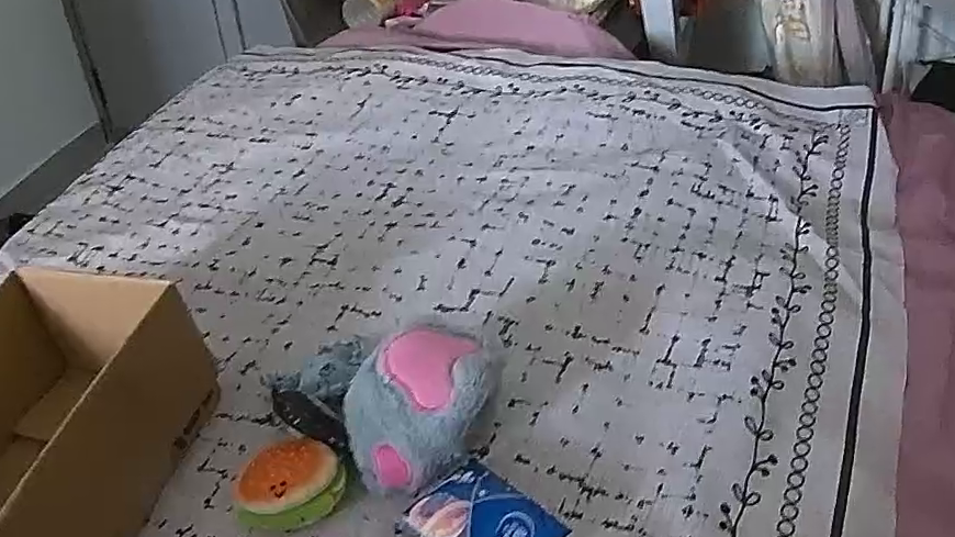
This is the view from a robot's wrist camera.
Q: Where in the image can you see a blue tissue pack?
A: 491,535
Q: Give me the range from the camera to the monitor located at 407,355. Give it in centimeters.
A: Can't see any monitor
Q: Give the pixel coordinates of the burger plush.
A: 290,485
